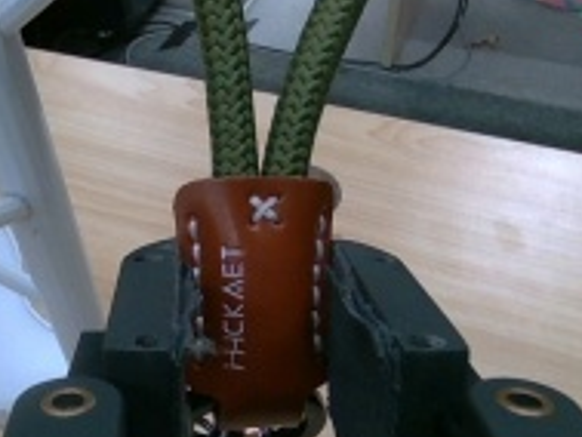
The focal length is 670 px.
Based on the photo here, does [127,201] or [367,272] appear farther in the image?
[127,201]

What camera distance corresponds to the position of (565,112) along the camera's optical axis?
1532 millimetres

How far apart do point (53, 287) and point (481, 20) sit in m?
1.751

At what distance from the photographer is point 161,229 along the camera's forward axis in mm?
364

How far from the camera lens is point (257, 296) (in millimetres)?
83

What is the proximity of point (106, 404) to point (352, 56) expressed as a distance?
5.523 ft

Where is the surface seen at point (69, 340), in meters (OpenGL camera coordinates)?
(-0.081, -0.044, -0.235)

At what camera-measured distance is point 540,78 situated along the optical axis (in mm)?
1619

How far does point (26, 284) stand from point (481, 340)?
205 millimetres

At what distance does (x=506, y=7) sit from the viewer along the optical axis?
1831 mm

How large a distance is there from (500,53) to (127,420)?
5.709 feet

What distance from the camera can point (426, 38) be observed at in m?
1.736

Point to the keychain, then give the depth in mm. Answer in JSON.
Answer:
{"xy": [250, 300], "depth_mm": 83}

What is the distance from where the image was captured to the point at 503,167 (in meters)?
0.401

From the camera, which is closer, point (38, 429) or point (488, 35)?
point (38, 429)

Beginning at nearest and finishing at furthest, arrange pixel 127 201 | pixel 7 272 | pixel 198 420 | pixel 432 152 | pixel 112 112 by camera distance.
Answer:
pixel 198 420, pixel 7 272, pixel 127 201, pixel 432 152, pixel 112 112

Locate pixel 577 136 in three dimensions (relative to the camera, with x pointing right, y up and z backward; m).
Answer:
(0.581, 0.165, -1.478)

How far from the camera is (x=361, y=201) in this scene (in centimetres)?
38.1
